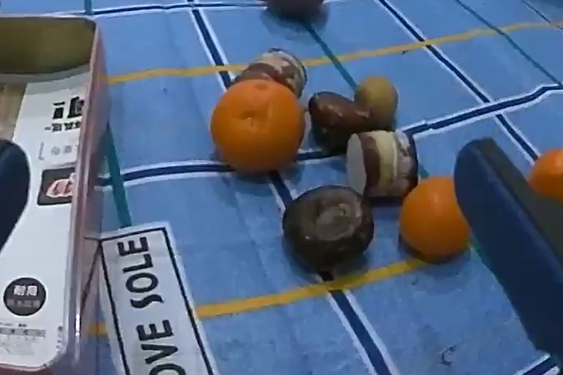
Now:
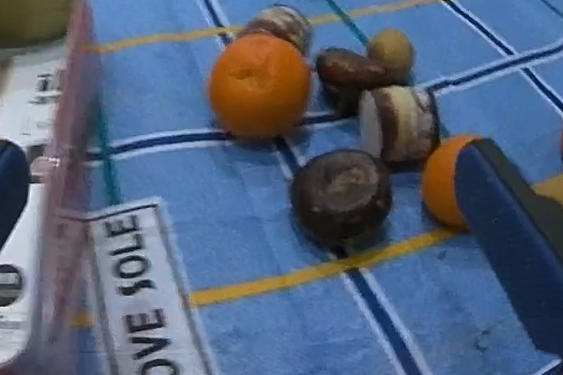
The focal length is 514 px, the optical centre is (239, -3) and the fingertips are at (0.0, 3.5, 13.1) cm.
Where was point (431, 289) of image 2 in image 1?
[405, 311]
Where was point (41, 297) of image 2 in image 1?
[70, 310]
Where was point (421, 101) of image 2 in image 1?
[402, 145]
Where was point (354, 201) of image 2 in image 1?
[340, 232]
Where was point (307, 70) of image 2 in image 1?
[301, 112]
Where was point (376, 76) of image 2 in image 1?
[362, 120]
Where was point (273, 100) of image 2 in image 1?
[270, 138]
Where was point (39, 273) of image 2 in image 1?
[69, 289]
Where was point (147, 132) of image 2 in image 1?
[154, 162]
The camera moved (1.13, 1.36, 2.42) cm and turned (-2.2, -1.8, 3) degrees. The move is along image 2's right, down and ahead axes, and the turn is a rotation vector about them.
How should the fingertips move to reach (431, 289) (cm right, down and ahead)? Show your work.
Match in image 1: (405, 311)
Lens distortion: too large to triangulate
Estimated depth ≈ 15.6 cm
Right of the camera ≈ 7.0 cm
Down from the camera ≈ 10.6 cm
Offset = (right, down, depth) - fingertips = (7.0, 10.6, 15.6) - (0.0, 3.5, 13.1) = (7.0, 7.1, 2.5) cm
Between the fingers? no
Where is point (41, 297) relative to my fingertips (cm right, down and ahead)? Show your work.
Match in image 1: (70, 310)
Lens distortion: too large to triangulate
Estimated depth ≈ 11.7 cm
Right of the camera ≈ -5.5 cm
Down from the camera ≈ 8.3 cm
Offset = (right, down, depth) - fingertips = (-5.5, 8.3, 11.7) - (0.0, 3.5, 13.1) = (-5.5, 4.8, -1.4) cm
Between the fingers? no
